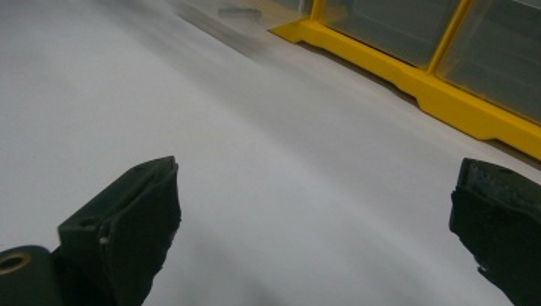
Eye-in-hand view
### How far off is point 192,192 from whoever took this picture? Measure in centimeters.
17.0 cm

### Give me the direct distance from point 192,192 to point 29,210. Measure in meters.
0.072 m

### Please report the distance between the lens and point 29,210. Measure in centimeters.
15.0 cm

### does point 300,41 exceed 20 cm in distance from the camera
Yes

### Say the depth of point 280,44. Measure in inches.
12.7 in

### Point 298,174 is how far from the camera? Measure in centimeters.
18.9 cm

